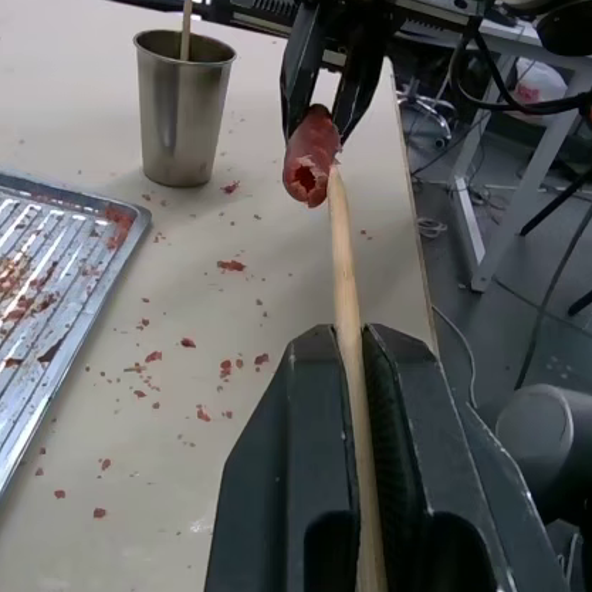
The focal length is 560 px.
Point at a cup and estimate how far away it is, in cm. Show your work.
Position in the image: (182, 92)
Endpoints: (184, 61), (184, 186)
Size in pixels = 186 - 61 = 125 px
True size ≈ 7.9 cm
Distance from the camera = focal length · true size / size in pixels = 560 · 7.9 / 125 = 35.4 cm
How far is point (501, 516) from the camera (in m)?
0.06
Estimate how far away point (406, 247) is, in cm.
36.2
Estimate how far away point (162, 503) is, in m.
0.20
